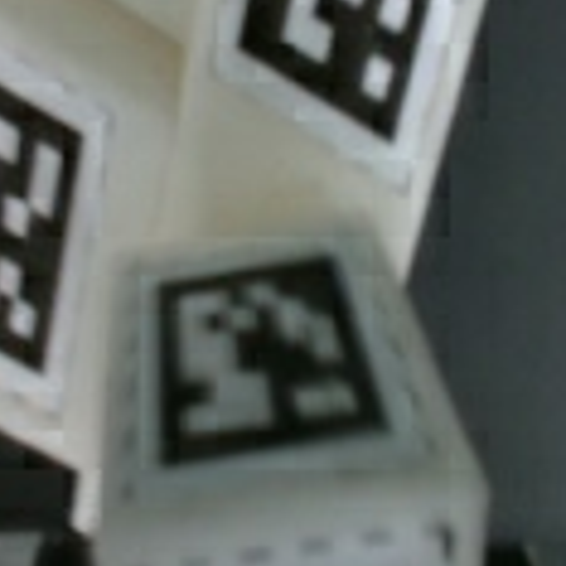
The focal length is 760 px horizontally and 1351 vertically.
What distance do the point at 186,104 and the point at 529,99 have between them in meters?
0.131

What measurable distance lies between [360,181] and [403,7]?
0.042 feet

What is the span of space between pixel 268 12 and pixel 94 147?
22 millimetres

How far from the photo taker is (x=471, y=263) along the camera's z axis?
8.13 inches

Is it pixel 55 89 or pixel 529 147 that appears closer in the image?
pixel 55 89

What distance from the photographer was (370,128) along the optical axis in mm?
90

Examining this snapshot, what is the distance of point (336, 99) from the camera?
89 millimetres

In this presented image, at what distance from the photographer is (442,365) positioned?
8.42 inches

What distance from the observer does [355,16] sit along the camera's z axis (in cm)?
8.7

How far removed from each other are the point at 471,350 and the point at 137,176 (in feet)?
0.467

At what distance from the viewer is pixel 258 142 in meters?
0.090

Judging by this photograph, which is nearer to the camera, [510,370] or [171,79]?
[171,79]

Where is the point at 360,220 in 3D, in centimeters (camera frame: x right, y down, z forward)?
(0.9, -0.4, 9.3)

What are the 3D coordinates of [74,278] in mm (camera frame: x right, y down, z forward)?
(-25, 0, 91)

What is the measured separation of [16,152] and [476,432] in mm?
161

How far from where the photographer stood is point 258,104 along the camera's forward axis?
89 millimetres

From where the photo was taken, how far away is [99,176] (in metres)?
0.089

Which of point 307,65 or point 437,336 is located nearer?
point 307,65

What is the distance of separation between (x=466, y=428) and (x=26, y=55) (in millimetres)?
161

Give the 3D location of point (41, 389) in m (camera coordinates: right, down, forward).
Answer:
(-0.030, 0.008, 0.095)

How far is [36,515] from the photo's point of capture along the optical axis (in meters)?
0.215
